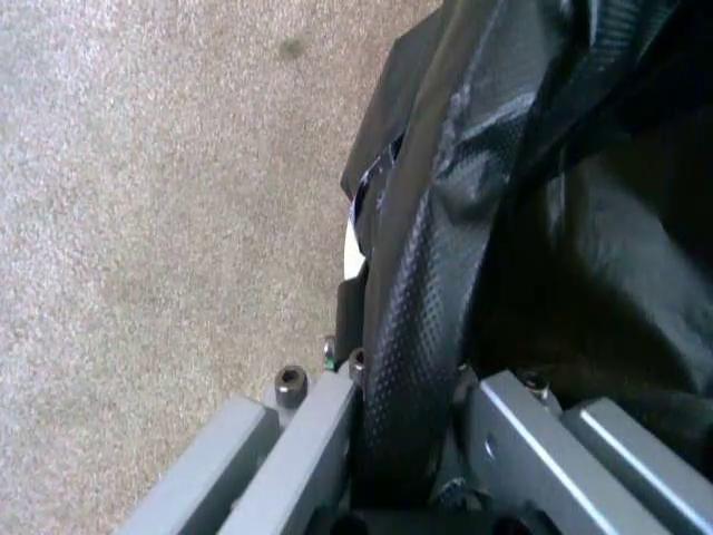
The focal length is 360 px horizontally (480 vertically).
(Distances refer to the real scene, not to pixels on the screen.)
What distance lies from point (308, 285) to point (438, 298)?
23.8 centimetres

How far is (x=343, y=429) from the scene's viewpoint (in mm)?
81

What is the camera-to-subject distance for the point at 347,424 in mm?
83

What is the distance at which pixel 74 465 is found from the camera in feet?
0.92

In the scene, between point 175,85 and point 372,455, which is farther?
point 175,85

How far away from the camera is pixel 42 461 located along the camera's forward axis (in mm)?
276

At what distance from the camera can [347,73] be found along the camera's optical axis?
0.30 metres

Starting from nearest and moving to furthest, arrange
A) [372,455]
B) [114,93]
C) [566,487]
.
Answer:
[566,487], [372,455], [114,93]

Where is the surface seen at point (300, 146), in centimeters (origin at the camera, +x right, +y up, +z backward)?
(-4.4, 7.6, -29.4)

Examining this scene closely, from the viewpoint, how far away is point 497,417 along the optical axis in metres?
0.08

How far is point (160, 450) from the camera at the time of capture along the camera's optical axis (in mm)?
295

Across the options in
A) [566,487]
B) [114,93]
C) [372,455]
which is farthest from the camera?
[114,93]

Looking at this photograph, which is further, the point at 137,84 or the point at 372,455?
the point at 137,84

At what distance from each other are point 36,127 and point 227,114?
0.431 feet

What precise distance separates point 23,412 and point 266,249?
20.4cm

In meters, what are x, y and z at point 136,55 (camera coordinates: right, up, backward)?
(-0.160, 0.118, -0.261)

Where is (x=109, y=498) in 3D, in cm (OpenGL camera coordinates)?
(-20.0, -14.1, -29.0)

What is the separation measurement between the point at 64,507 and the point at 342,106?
13.02 inches

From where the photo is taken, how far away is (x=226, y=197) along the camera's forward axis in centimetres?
28.6

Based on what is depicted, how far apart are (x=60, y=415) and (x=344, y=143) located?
27.7 cm

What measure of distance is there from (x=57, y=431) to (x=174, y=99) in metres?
0.21

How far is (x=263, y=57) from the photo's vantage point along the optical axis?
0.921 ft

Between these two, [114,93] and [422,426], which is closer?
[422,426]
